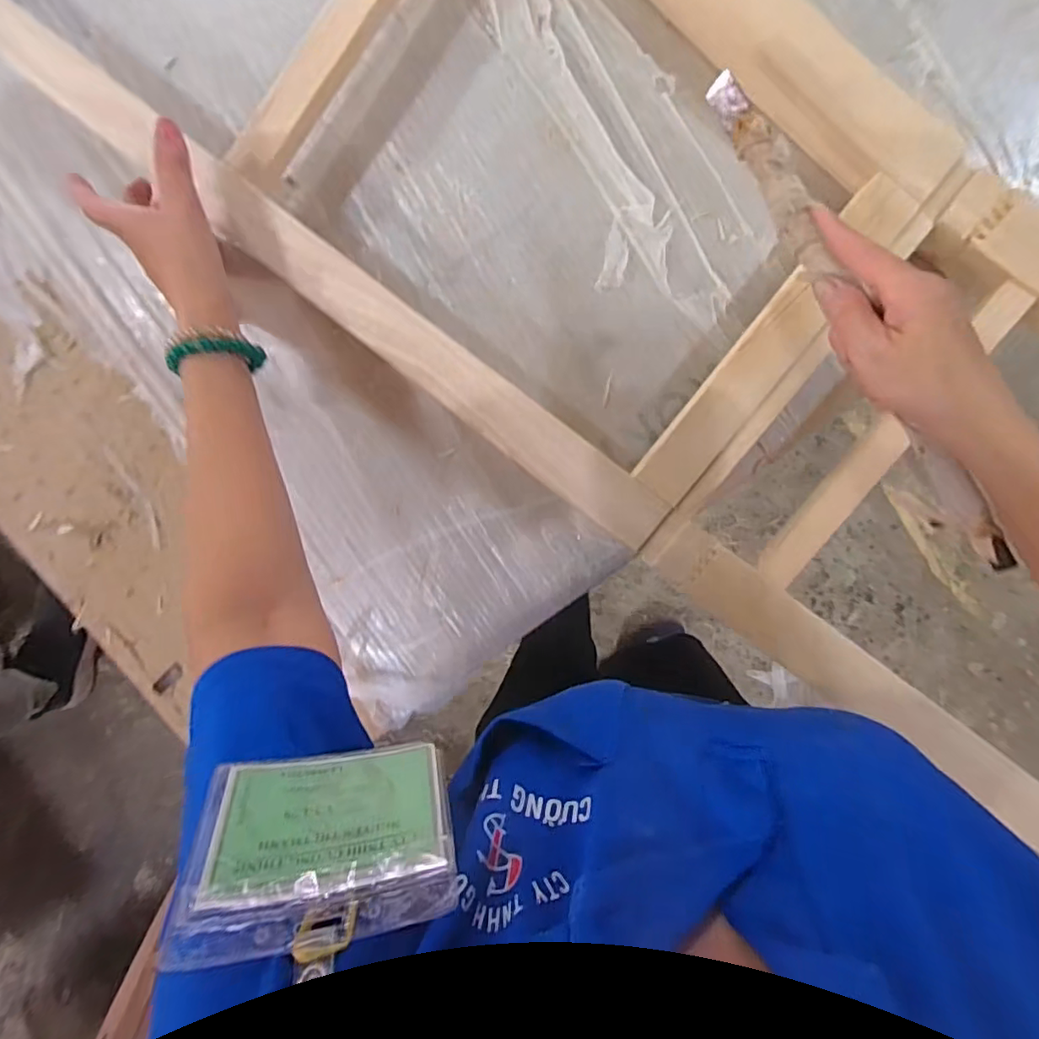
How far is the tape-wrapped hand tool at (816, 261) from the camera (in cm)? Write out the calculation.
Edge pixels: (718, 75), (992, 567)
Real size parallel to the image plane: about 34.8 cm
Size in the image = sqrt((992 - 718)^2 + (567 - 75)^2) = 563 px
Focal length: about 580 px
Depth = focal length * real size / size in the image = 580 * 34.8 / 563 = 35.9 cm
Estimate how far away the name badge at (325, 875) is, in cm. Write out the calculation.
Edge pixels: (176, 885), (458, 883)
Real size parallel to the image plane: about 11.5 cm
Size in the image = sqrt((458 - 176)^2 + (885 - 883)^2) = 282 px
Depth = focal length * real size / size in the image = 580 * 11.5 / 282 = 23.7 cm
